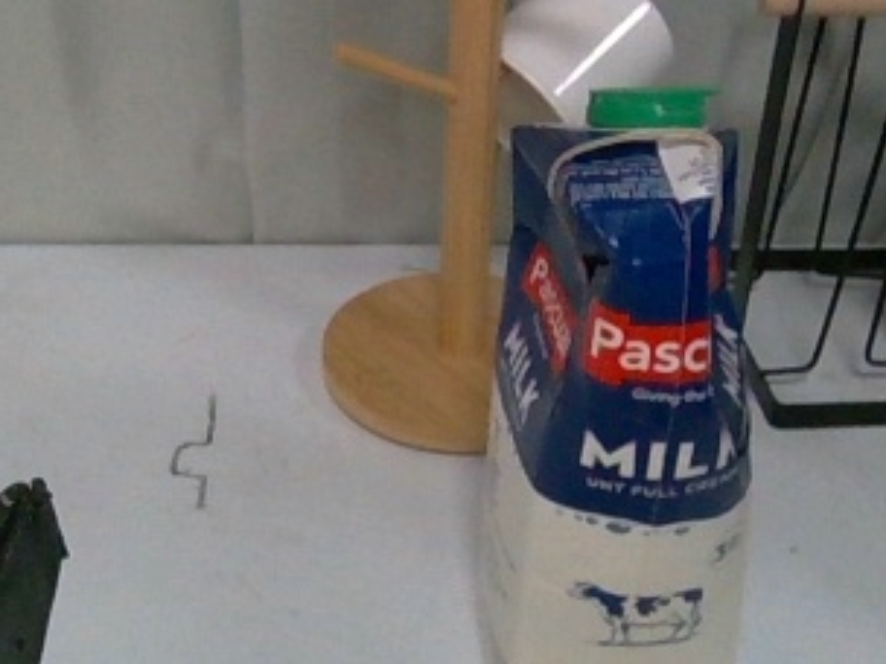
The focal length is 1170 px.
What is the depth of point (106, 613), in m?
0.412
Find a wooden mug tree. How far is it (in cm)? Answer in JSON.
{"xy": [409, 348], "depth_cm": 52.9}
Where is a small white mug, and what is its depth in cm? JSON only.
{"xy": [590, 30], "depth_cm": 47.0}
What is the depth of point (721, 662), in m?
0.340
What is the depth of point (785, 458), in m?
0.490
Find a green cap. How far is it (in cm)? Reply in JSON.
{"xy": [616, 109], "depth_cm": 29.6}
